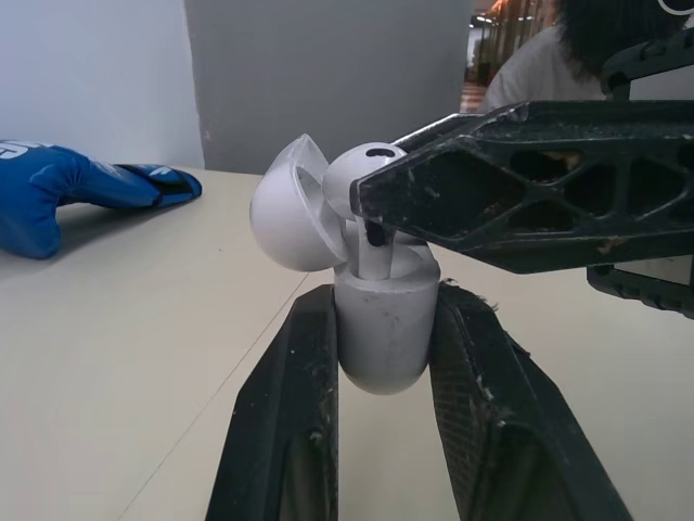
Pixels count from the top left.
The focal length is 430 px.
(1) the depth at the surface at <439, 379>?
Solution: 8 centimeters
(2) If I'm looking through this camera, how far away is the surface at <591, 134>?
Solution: 6 centimeters
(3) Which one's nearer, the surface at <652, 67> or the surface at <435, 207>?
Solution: the surface at <435, 207>
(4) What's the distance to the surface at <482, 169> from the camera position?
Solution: 6 centimeters
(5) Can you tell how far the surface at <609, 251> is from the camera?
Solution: 7 centimeters
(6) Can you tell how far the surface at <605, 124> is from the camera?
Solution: 6 centimeters
